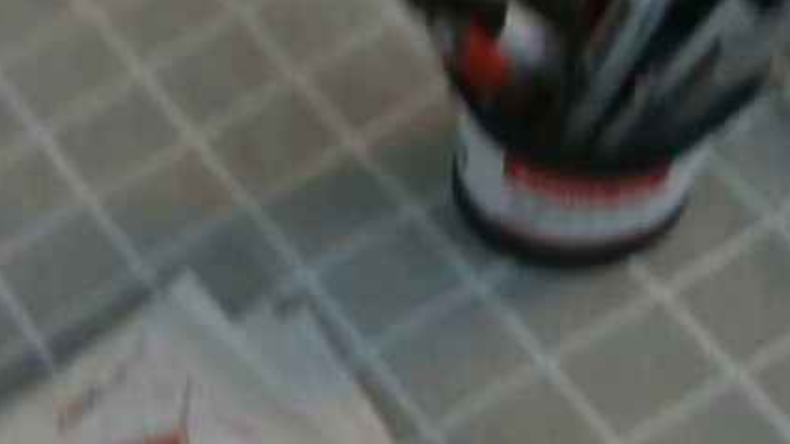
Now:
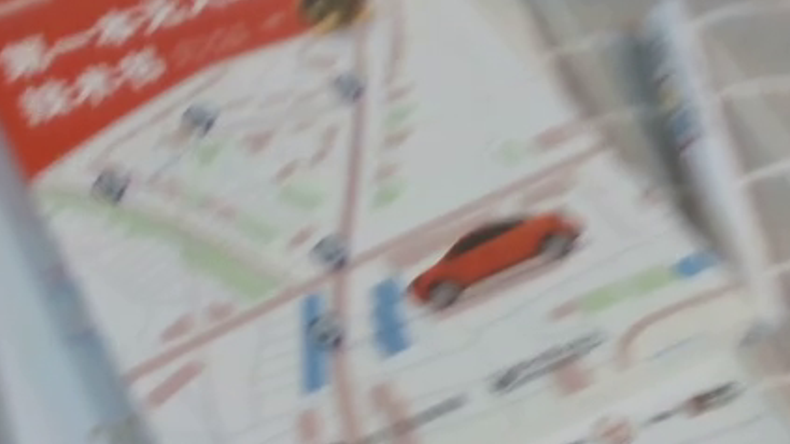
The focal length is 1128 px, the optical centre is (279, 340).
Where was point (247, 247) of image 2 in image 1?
out of view
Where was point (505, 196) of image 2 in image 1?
out of view
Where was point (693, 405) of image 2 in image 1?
out of view
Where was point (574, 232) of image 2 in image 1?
out of view
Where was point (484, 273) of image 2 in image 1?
out of view
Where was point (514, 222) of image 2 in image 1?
out of view
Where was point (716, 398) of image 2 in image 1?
out of view
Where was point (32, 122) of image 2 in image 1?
out of view
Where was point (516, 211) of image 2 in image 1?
out of view
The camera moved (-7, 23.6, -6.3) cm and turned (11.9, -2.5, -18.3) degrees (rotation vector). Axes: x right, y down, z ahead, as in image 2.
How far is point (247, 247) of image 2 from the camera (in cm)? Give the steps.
In image 1: out of view, so can't triangulate
Depth by eye ≈ 34.3 cm
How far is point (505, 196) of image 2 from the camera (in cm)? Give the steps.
In image 1: out of view, so can't triangulate
Depth by eye ≈ 34.8 cm
